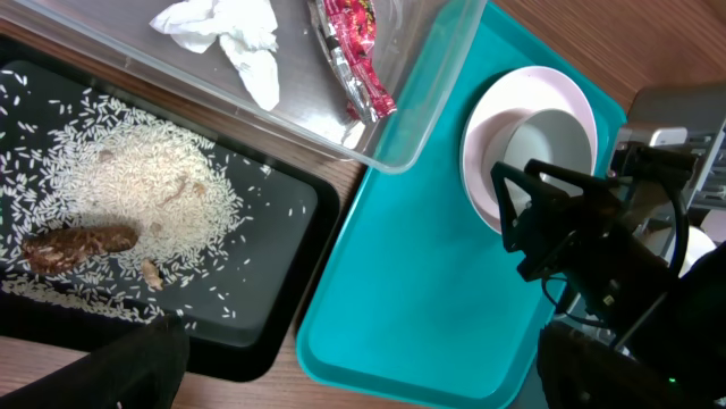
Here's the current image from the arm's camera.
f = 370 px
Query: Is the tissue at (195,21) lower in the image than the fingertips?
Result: No
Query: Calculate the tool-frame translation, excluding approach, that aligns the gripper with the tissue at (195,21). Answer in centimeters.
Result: Left by 11.7 centimeters and up by 7.5 centimeters
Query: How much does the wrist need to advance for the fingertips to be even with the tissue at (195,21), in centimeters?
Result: 21.2 centimeters
